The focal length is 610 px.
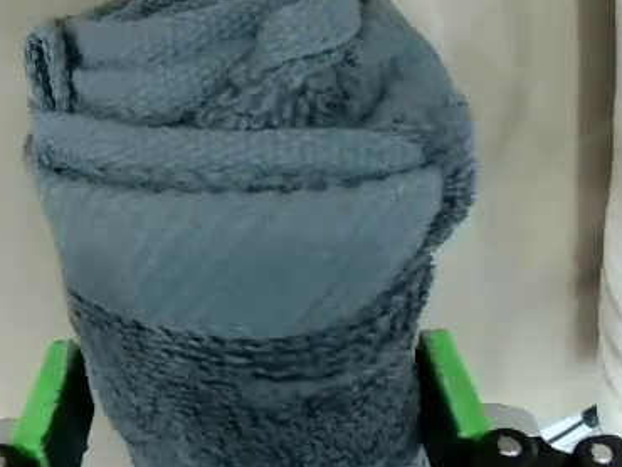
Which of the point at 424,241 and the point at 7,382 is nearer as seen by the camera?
the point at 424,241

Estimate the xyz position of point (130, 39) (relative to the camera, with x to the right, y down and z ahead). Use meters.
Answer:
(-0.027, -0.030, 0.088)

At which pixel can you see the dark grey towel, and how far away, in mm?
(242, 194), 85 mm

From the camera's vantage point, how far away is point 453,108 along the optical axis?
96 millimetres

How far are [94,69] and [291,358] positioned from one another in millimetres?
56

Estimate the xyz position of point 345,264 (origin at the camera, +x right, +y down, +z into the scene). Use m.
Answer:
(0.005, 0.005, 0.091)

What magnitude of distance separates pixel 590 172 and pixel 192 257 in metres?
0.16

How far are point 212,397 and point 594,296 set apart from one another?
7.34 inches

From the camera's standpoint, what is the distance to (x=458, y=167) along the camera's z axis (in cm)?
9.7

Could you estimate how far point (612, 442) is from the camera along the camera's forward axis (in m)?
0.10

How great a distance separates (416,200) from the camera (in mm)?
91

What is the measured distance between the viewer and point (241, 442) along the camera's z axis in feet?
0.35

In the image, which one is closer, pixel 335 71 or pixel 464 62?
pixel 335 71

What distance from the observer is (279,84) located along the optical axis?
87 mm

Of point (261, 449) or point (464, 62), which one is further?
point (464, 62)

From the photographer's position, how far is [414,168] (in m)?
0.09

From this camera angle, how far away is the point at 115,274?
92 mm

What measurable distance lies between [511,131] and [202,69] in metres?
0.12
